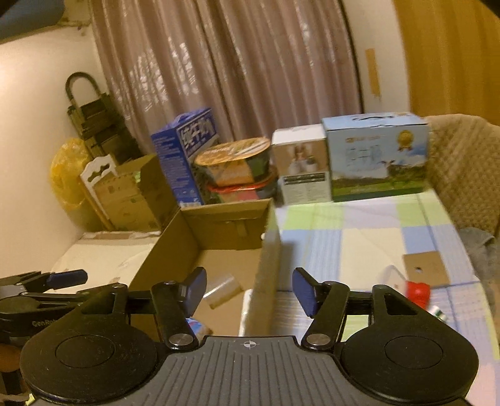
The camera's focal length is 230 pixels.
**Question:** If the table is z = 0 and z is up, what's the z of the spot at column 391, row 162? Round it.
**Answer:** 4 inches.

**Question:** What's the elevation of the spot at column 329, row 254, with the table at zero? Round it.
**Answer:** 0 inches.

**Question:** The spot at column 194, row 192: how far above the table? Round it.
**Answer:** 3 inches.

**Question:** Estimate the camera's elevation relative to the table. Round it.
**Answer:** 15 inches.

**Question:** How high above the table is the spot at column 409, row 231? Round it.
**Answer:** 0 inches.

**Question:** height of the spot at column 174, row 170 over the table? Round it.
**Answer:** 6 inches.

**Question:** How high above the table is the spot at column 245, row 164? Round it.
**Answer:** 6 inches.

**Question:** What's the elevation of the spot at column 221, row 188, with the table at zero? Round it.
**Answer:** 3 inches.

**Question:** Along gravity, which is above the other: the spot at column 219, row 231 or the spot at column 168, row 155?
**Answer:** The spot at column 168, row 155.

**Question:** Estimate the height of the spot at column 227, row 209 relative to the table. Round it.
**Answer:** 5 inches.

